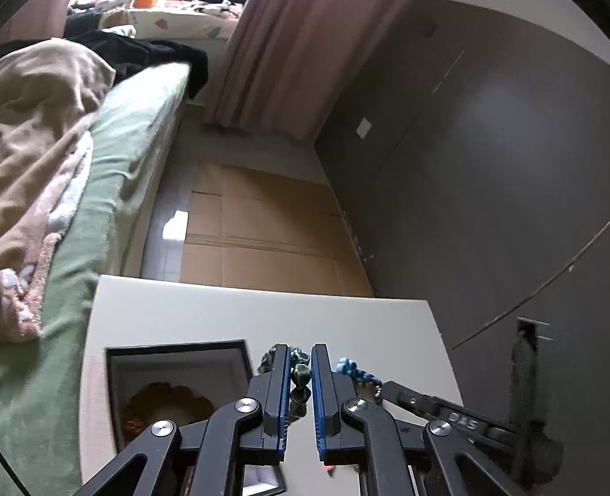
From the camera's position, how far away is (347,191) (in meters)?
1.26

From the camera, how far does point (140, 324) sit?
0.20m

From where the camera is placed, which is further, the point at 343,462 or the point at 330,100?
the point at 330,100

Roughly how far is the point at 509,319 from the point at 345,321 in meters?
0.51

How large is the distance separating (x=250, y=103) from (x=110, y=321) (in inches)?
53.42

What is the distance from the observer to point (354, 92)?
4.188 ft

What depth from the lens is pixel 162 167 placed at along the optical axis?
0.80 meters

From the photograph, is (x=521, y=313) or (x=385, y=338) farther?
(x=521, y=313)

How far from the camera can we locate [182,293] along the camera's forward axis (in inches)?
9.57

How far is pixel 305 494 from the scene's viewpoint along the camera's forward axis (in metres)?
0.16

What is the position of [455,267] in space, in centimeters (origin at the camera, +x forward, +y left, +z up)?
(69.6, -43.1, -4.5)

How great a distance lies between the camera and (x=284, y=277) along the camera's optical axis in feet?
2.90

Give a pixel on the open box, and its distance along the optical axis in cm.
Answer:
(173, 357), 16.6 cm

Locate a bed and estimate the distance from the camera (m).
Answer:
(89,187), 0.282 m

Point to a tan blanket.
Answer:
(9,160)

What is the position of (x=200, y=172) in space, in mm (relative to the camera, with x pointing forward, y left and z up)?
(1074, 441, 332)

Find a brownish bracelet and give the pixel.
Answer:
[168,401]

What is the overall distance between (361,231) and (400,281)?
0.31 meters

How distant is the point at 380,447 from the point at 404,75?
4.166 ft

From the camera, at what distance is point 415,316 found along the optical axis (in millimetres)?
354

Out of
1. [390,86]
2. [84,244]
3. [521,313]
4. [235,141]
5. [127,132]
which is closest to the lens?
[84,244]
